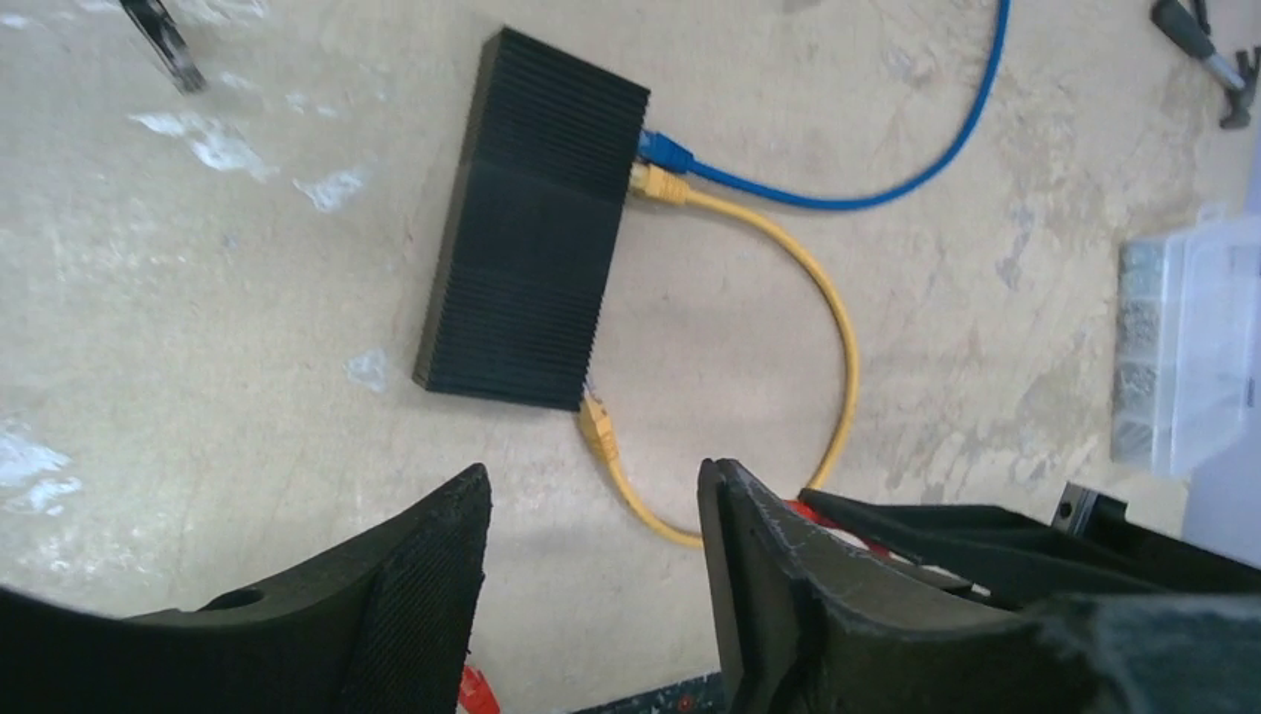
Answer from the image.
check: width of the black ribbed switch box at x=558, y=110 < 20 cm?
Answer:
yes
Tell me the actual length of the black ribbed switch box at x=558, y=110. I need it in cm.
Answer:
13.7
